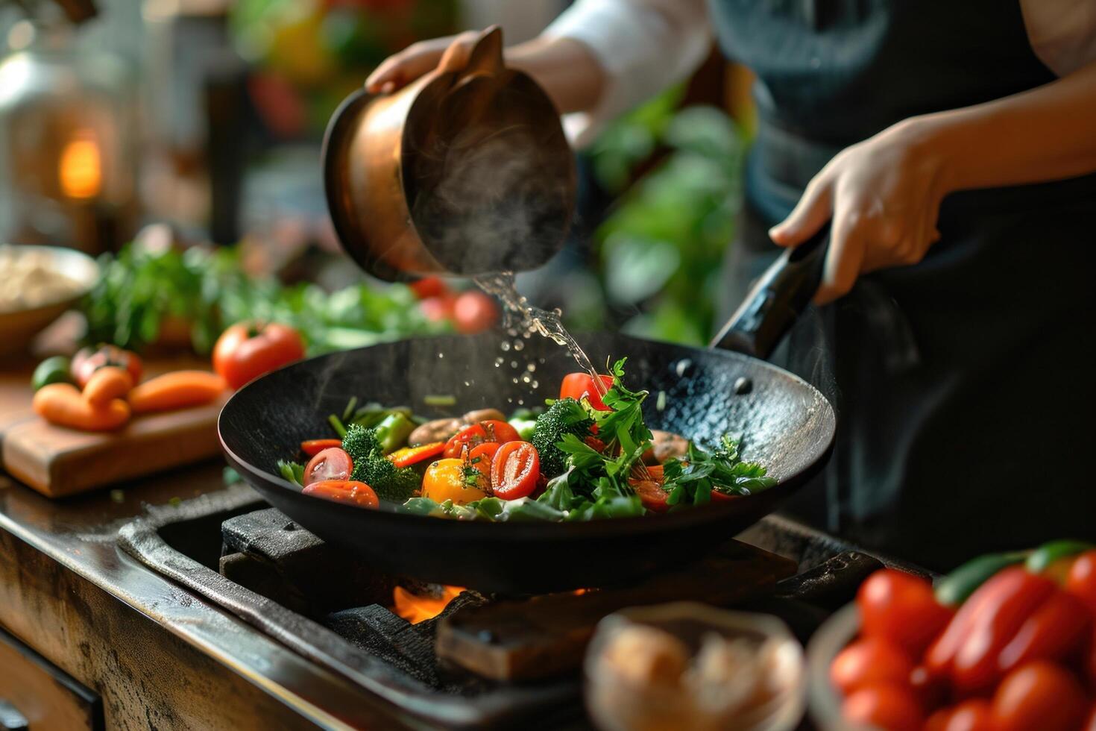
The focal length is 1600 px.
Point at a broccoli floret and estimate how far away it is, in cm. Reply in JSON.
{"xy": [556, 432], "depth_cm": 88.7}
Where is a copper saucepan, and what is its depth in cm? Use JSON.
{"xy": [452, 172], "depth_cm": 99.5}
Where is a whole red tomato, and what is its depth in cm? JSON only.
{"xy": [901, 609], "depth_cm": 69.7}
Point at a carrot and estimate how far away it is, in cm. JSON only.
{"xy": [175, 390], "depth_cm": 115.8}
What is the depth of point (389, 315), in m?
1.425
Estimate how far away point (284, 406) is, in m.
0.979
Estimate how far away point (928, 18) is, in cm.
103.3
